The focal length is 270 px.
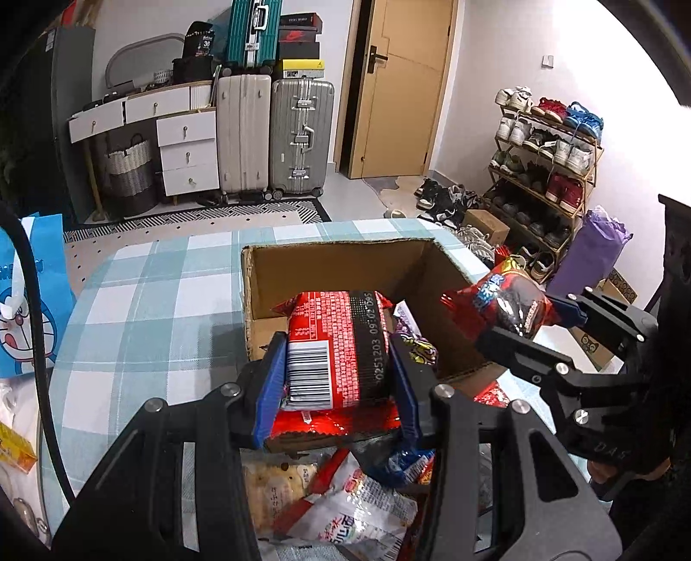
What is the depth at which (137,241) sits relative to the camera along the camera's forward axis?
1393 mm

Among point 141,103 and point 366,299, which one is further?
point 141,103

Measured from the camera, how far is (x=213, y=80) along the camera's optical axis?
51.23 inches

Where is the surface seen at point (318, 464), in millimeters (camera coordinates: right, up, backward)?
(-19, -189, -211)

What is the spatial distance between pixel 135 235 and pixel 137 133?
781mm

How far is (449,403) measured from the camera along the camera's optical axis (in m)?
0.066

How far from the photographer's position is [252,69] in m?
1.362

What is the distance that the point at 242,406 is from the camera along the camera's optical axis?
6.9cm

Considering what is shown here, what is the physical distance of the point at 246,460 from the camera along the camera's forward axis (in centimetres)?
20.7

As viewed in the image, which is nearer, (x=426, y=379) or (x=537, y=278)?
(x=426, y=379)

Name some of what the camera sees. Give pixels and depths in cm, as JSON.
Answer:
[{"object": "checked tablecloth", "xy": [151, 302], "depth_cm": 36.3}, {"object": "open cardboard box", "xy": [337, 263], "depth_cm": 32.1}, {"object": "red snack pack", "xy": [334, 345], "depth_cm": 11.1}]

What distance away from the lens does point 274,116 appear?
1.532m

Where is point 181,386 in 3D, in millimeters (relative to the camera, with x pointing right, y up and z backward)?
(-195, -143, -269)

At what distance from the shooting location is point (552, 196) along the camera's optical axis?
4.285ft

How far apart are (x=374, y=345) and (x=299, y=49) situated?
201.3 cm

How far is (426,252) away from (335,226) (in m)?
0.315

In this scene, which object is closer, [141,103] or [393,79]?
[141,103]

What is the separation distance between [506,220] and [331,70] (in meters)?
1.907
